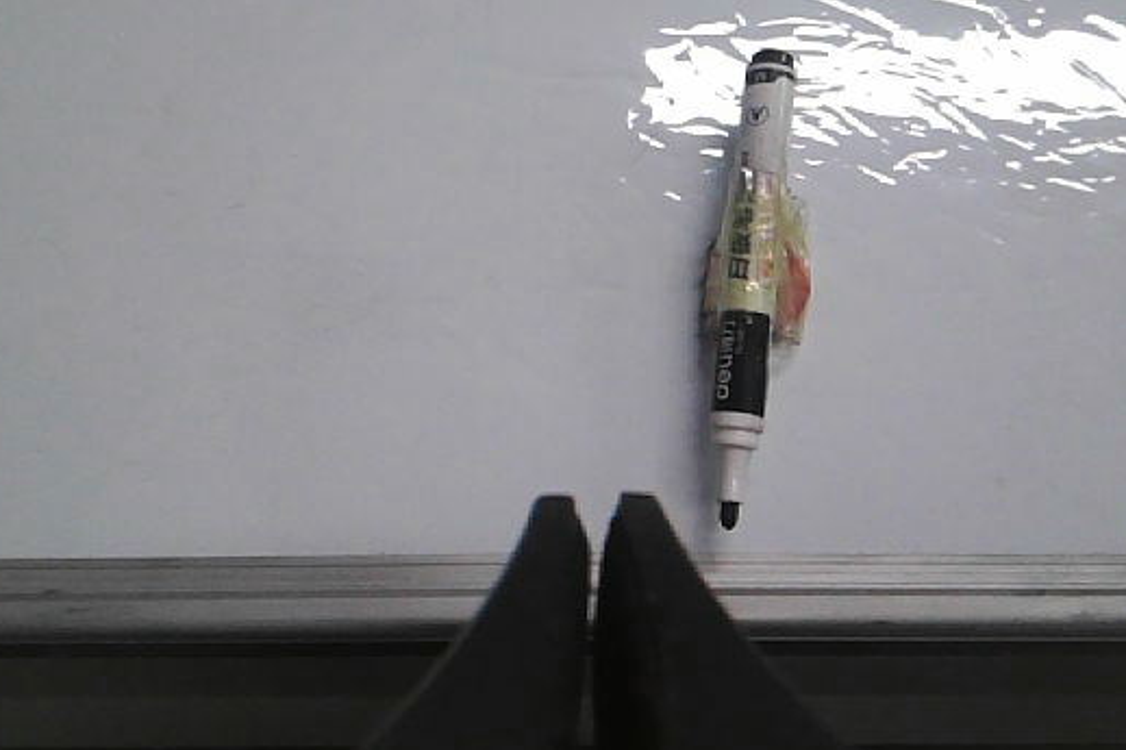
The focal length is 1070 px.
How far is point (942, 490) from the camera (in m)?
0.298
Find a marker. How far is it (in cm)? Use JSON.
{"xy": [746, 251], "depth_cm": 29.3}
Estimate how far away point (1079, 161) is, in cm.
33.2
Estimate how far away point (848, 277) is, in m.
0.318
